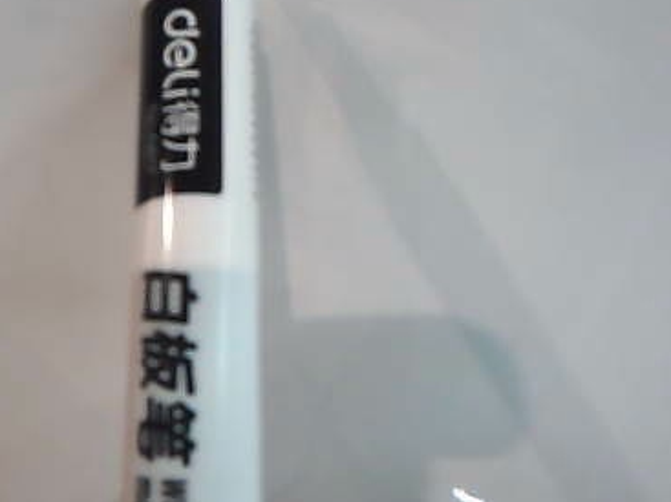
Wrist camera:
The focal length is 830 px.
does the camera sit more than 50 millimeters from the spot at (213, 241)
Answer yes or no.
Yes
Work out how far the spot at (253, 448) is from the camera's viewpoint. Tell me briefly.
Maybe 90 millimeters.
I'd like the distance from the camera to the spot at (245, 347). Tell me briefly.
Looks like 92 millimeters.
Looking at this photo, what's the depth of the spot at (192, 291)? Tell me briefly.
Depth: 91 millimeters.
Estimate the real-world distance between the spot at (245, 347) and the spot at (223, 501). Answer in a sentence.
I get 17 millimeters.
At what distance from the camera does the spot at (159, 418) appear? Answer in a sentence.
That's 86 millimeters.
Compute the depth of the spot at (205, 393) in camera coordinates. Tell me briefly.
88 millimeters or so.
